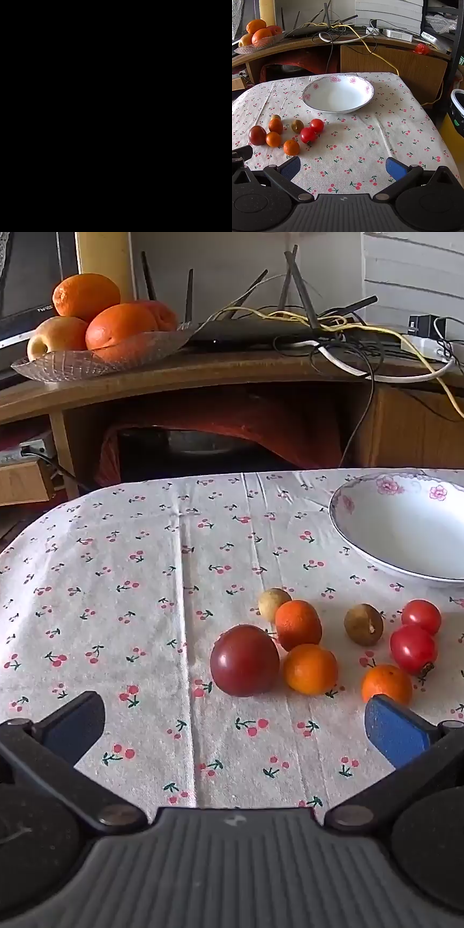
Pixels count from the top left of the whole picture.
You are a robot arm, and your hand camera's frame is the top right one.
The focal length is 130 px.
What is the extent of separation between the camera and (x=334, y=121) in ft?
0.962

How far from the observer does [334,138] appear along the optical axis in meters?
0.257

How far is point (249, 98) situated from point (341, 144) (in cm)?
37.6

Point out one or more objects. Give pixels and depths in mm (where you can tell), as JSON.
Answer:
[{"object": "dark red plum", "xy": [257, 135], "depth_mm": 219}, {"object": "black liner", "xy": [462, 125]}]

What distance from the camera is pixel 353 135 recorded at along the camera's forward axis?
26.3 centimetres

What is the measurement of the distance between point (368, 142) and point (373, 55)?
1.081ft

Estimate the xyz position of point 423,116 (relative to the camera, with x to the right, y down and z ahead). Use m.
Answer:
(0.189, -0.002, 0.297)

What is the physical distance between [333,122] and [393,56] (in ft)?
1.083

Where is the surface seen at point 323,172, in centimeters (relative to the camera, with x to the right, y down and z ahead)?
(-4.1, 9.3, 20.2)

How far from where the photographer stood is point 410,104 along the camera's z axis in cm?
33.5

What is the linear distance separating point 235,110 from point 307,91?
272 millimetres

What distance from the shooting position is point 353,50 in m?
0.395

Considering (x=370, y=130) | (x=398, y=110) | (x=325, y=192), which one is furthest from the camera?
(x=398, y=110)

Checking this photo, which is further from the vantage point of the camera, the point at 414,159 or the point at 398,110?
the point at 398,110

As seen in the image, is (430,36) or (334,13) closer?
(430,36)

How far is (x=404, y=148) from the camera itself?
0.765 ft

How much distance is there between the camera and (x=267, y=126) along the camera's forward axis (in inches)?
11.00

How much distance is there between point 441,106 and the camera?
565 millimetres
